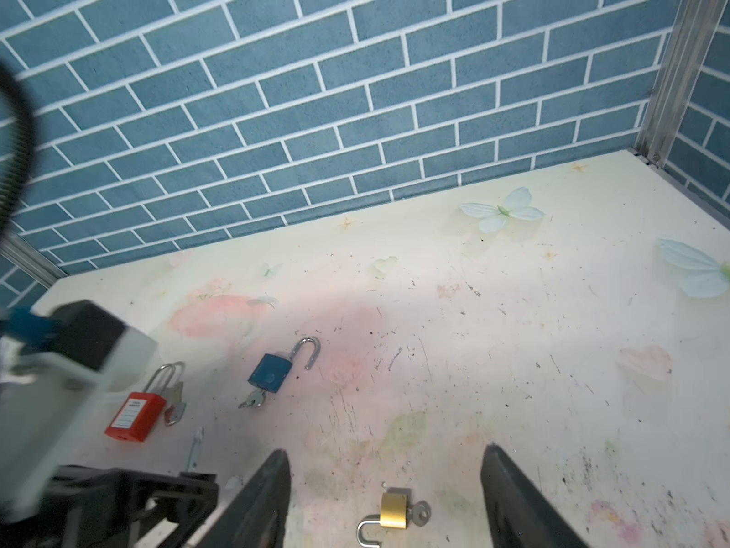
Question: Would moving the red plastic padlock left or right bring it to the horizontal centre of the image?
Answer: right

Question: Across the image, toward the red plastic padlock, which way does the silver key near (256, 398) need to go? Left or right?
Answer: left

